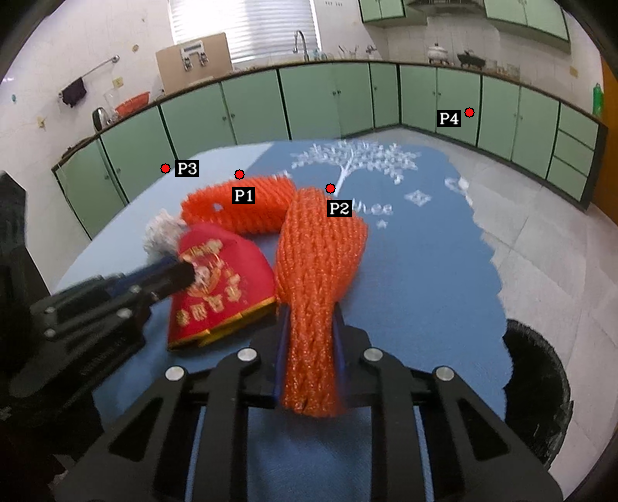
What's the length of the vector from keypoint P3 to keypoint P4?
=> 244.5 centimetres
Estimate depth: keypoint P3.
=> 130.1 centimetres
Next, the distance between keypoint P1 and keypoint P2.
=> 17.0 centimetres
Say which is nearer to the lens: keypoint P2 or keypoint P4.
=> keypoint P2
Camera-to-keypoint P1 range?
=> 36.1 centimetres
